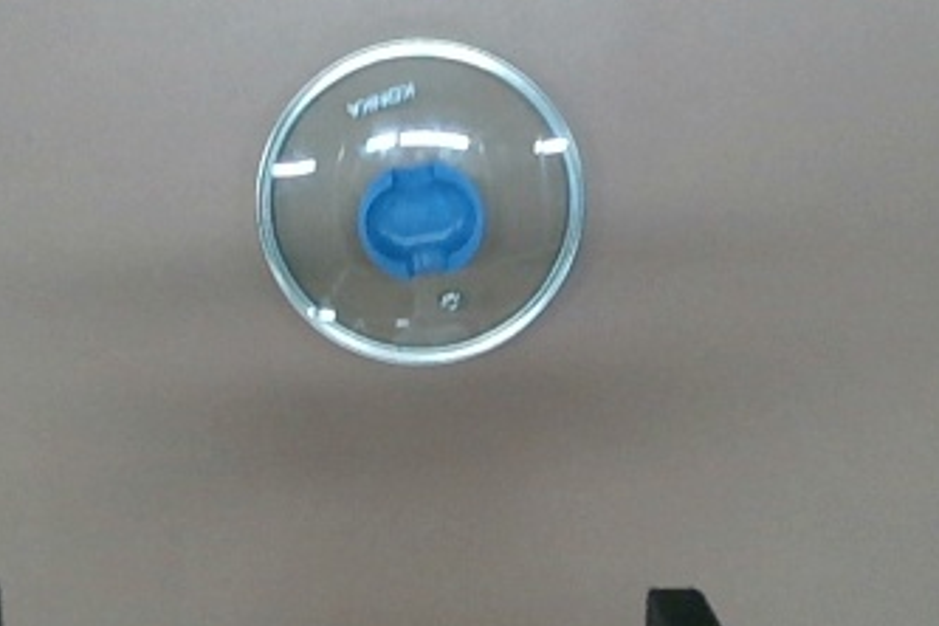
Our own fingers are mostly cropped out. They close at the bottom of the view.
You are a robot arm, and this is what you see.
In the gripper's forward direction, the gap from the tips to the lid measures 38 centimeters.
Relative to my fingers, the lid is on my right.
